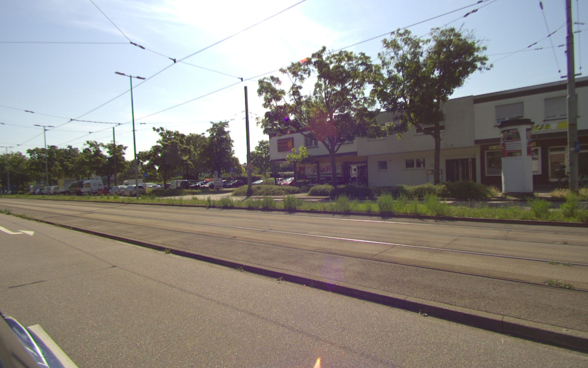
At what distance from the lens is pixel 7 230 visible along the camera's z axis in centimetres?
1266

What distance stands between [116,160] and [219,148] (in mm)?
20946

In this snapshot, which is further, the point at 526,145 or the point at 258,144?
the point at 258,144

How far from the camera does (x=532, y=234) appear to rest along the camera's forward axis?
7293 millimetres

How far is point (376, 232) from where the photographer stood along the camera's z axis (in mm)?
8488

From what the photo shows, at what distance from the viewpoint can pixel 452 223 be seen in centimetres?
940

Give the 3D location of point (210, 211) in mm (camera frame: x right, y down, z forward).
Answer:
(-4418, 1390, 16883)

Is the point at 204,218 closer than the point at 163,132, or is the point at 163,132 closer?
the point at 204,218

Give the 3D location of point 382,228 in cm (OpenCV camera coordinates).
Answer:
(247, 123, 912)

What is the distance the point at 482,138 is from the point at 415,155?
6.10 m

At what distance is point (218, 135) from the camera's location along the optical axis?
1764 inches

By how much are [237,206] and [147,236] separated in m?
7.29

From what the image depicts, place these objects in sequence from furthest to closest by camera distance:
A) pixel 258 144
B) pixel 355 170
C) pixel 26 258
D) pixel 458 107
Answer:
1. pixel 258 144
2. pixel 355 170
3. pixel 458 107
4. pixel 26 258

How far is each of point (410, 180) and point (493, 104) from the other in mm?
8996

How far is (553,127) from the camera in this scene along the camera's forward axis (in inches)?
857

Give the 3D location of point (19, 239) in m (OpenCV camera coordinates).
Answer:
(-8.64, 1.69, 10.05)

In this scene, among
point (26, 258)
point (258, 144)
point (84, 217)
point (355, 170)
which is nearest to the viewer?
point (26, 258)

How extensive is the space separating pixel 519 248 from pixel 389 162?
2580cm

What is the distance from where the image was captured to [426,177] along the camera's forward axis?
2909cm

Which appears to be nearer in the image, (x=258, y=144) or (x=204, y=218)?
(x=204, y=218)

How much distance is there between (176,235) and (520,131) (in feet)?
58.6

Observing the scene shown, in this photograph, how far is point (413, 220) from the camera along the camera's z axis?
10.3 meters

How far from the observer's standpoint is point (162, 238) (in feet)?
29.8
